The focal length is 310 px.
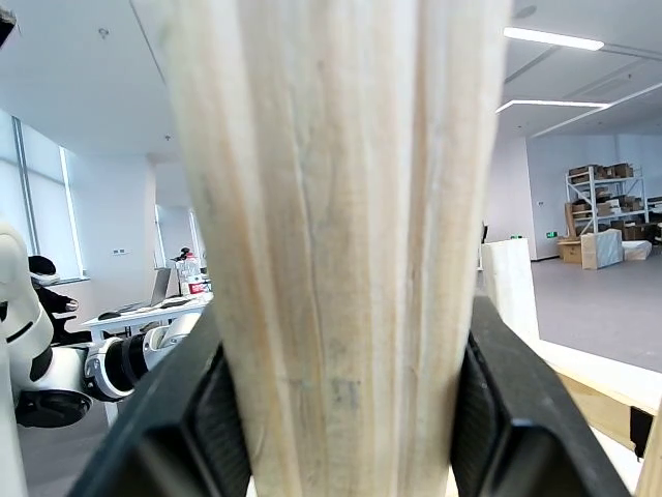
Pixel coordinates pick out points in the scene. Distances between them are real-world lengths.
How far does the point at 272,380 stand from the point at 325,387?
0.011 metres

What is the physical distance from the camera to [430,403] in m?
0.064

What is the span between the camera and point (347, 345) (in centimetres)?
6.0

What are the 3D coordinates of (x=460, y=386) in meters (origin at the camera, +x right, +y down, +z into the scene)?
(0.024, 0.025, 0.064)

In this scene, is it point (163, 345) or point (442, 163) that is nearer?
point (442, 163)

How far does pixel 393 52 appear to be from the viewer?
51 mm

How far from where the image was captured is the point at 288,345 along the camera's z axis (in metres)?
0.061

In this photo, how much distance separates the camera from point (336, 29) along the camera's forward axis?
50mm

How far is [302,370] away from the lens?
0.062 meters

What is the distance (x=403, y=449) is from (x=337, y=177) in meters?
0.058

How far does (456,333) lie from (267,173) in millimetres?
46

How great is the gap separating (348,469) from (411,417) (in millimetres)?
18

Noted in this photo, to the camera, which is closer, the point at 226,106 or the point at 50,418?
the point at 226,106

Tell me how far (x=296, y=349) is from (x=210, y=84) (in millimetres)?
49

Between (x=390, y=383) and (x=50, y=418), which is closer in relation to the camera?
(x=390, y=383)

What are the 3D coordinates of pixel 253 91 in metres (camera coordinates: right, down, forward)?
(-0.015, -0.029, 0.053)

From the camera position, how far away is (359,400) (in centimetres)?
6.3

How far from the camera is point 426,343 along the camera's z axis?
0.198ft

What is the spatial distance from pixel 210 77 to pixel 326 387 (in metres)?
0.059

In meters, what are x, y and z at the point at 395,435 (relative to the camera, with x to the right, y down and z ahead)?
(0.011, 0.036, 0.065)

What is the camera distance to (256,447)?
0.066 meters
